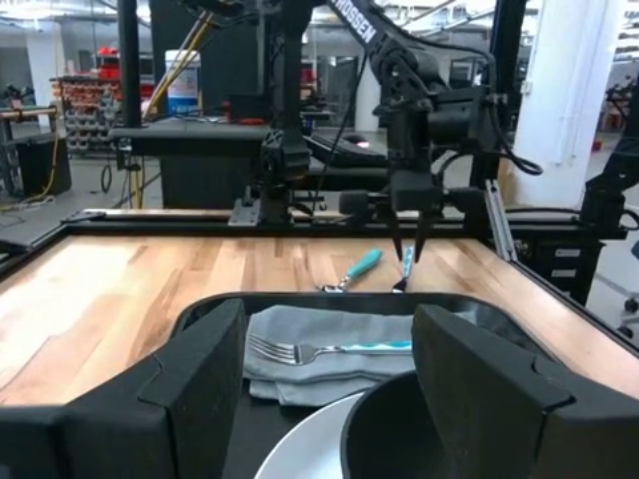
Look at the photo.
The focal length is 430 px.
camera-to-point (264, 201) minus camera-to-point (264, 322) in centimetres?
about 38.4 centimetres
closer to camera: point (297, 361) or point (325, 55)?
point (297, 361)
how far away is point (264, 322) from point (597, 343)
Report lengths in centimetres.
about 37.6 centimetres
Looking at this photo, what's the depth of point (597, 343) in centimetres?
about 50.2 centimetres
Point (92, 87) — depth in centimetres?
about 493.5 centimetres
